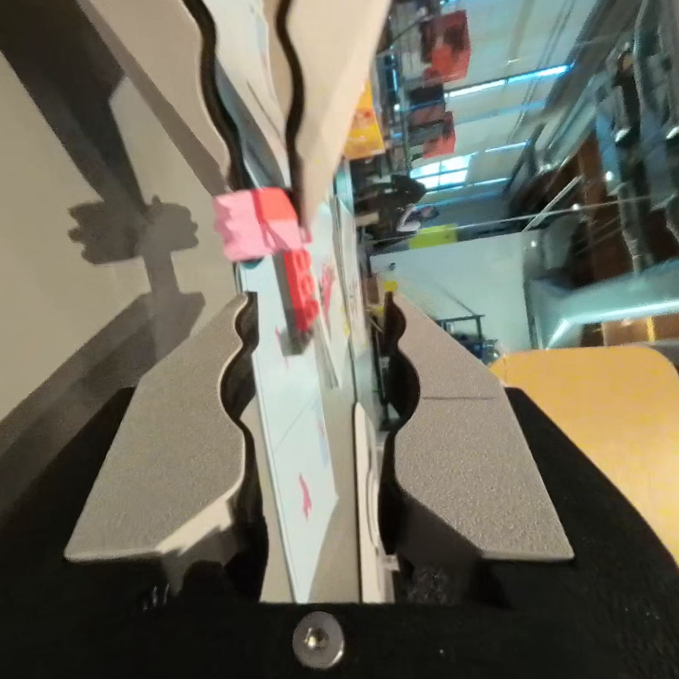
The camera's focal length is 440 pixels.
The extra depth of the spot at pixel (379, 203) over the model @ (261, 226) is 3690 mm.
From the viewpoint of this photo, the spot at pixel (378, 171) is 4286 mm away.
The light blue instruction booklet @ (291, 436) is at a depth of 268 mm.
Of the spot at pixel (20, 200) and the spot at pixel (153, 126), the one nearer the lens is the spot at pixel (20, 200).
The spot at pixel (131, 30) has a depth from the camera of 88 mm.
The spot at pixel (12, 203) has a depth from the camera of 95 mm.
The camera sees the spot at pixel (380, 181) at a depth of 3895 mm.
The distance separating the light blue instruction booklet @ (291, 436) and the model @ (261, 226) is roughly 182 mm.
